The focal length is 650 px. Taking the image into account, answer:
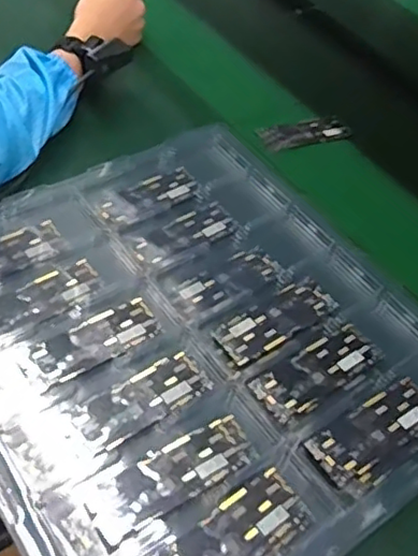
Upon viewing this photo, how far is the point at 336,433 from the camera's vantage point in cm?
52.9

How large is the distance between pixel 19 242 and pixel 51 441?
0.686 feet

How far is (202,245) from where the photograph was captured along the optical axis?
64.8cm

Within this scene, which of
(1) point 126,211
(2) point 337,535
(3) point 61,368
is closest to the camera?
(2) point 337,535

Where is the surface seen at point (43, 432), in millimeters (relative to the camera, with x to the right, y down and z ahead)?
(-130, 121, 501)

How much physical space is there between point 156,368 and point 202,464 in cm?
9.2

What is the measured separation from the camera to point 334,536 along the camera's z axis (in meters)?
0.48

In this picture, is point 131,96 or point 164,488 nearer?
point 164,488

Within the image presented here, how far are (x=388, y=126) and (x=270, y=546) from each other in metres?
0.88

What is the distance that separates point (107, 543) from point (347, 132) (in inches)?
22.87

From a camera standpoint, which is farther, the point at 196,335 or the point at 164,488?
the point at 196,335

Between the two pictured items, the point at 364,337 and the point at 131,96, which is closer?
the point at 364,337

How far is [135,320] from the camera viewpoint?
22.59 inches

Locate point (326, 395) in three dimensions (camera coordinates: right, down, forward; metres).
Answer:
(0.099, 0.100, 0.551)

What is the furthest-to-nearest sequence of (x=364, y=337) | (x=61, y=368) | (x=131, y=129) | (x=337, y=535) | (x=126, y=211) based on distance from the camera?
1. (x=131, y=129)
2. (x=126, y=211)
3. (x=364, y=337)
4. (x=61, y=368)
5. (x=337, y=535)

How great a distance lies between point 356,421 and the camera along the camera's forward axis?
21.30 inches

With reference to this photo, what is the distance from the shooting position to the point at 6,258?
1.979ft

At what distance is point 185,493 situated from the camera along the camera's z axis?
0.48 metres

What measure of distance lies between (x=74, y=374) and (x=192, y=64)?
56.5cm

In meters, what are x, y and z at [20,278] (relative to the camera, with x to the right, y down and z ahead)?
(-0.175, 0.001, 0.593)

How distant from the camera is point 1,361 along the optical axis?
0.53 m

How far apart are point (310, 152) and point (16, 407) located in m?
0.47

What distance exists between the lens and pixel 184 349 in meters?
0.56
